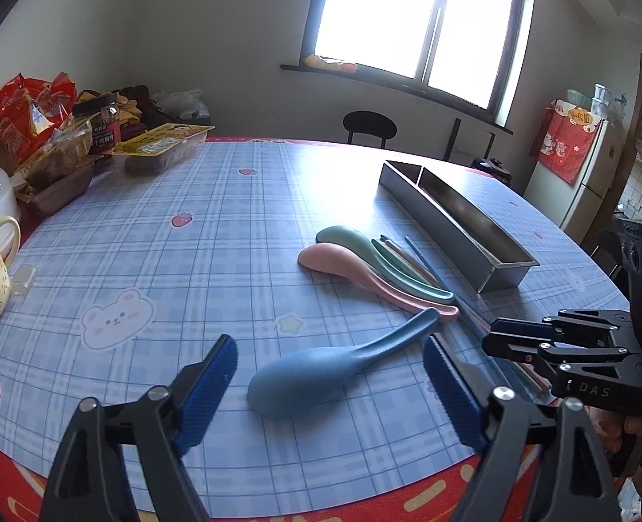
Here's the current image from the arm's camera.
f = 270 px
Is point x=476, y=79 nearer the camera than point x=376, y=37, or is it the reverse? point x=376, y=37
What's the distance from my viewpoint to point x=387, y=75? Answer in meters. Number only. 1.208
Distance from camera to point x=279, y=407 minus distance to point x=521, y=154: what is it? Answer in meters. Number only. -1.402
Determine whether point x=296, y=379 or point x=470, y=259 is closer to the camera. point x=296, y=379
